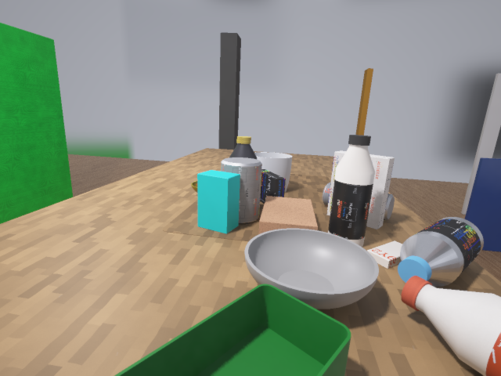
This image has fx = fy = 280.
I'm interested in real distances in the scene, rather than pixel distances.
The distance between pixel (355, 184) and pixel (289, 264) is 0.15 m.
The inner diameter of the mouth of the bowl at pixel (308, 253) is 0.14 m.
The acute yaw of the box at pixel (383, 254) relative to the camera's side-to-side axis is 32°.
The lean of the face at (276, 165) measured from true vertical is 1°.
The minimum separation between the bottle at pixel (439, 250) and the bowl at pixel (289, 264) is 0.03 m.
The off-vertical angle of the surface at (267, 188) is 0°.
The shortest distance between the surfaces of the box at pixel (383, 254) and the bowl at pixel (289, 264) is 0.06 m.
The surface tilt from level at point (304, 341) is 90°.
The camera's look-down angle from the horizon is 15°.
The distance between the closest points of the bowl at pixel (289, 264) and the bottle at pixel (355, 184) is 0.06 m.
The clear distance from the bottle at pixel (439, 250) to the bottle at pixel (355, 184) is 0.06 m.
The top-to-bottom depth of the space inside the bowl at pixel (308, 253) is 0.04 m.
